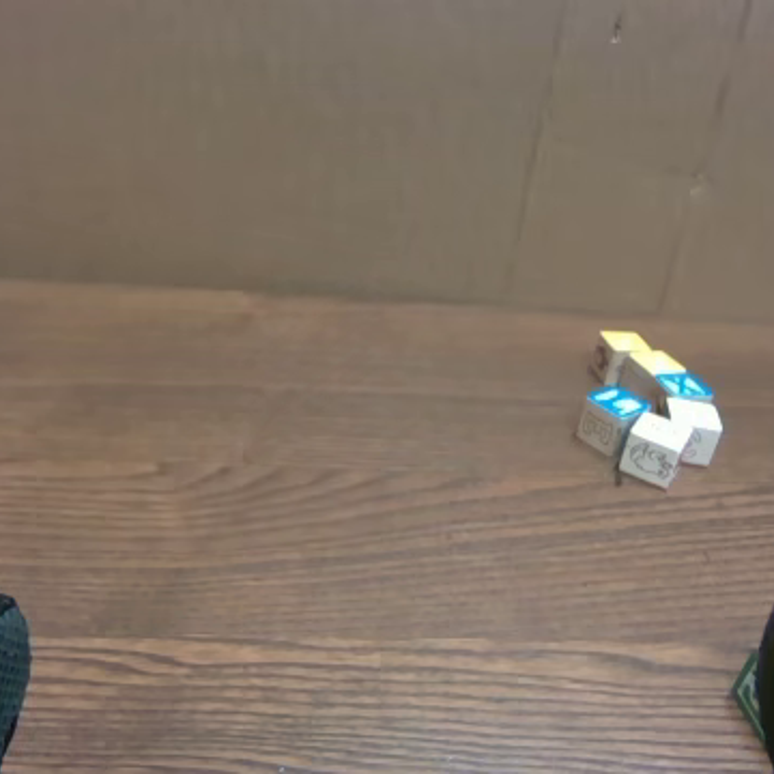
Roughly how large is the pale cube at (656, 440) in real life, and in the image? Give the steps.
Physical size ≈ 3.8 cm
Opposite edges: (643, 479), (665, 418)
Apparent size = √((665 - 643)² + (479 - 418)²) = 65 px
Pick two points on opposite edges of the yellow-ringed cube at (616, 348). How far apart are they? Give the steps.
Physical size ≈ 4.3 cm
Opposite edges: (593, 374), (633, 331)
Apparent size = √((633 - 593)² + (374 - 331)²) = 59 px
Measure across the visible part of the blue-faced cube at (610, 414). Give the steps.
Physical size ≈ 4.0 cm
Opposite edges: (592, 447), (624, 391)
Apparent size = √((624 - 592)² + (447 - 391)²) = 64 px
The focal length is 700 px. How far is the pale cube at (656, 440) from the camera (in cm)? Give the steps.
Depth = focal length · physical size / apparent size = 700 · 3.8 / 65 = 40.9 cm
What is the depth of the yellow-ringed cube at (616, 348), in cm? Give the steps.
Depth = focal length · physical size / apparent size = 700 · 4.3 / 59 = 51.0 cm
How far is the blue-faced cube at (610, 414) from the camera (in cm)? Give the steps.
Depth = focal length · physical size / apparent size = 700 · 4.0 / 64 = 43.8 cm
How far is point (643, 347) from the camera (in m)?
0.503
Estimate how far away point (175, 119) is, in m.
0.548
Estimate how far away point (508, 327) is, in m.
0.585
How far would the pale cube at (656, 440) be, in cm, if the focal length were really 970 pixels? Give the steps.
Depth = focal length · physical size / apparent size = 970 · 3.8 / 65 = 56.7 cm
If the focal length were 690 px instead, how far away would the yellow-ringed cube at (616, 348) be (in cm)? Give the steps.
Depth = focal length · physical size / apparent size = 690 · 4.3 / 59 = 50.3 cm
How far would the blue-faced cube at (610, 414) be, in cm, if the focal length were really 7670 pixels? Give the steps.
Depth = focal length · physical size / apparent size = 7670 · 4.0 / 64 = 479.4 cm
